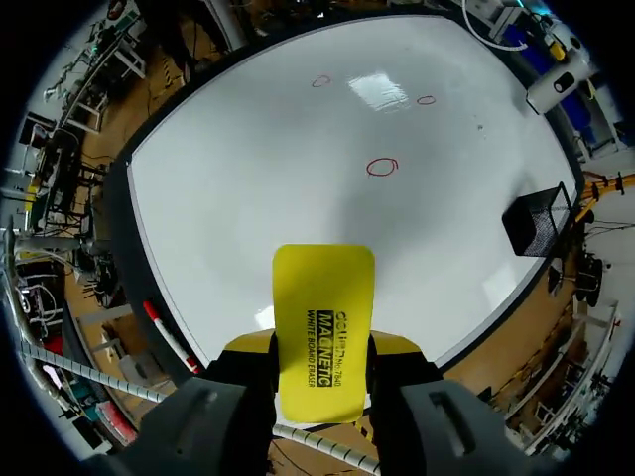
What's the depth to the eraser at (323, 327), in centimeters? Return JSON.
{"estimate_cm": 9.1}

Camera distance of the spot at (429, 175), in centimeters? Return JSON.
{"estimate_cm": 22.8}

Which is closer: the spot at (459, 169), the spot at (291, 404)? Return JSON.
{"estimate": "spot at (291, 404)"}

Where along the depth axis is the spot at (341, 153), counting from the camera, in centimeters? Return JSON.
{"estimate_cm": 23.5}

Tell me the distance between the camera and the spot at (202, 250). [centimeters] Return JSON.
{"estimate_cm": 24.5}

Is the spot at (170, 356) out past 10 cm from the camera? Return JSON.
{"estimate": true}

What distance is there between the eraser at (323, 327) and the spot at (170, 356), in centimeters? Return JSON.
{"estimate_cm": 35.4}

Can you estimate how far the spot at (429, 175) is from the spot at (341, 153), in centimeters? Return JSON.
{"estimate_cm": 11.3}

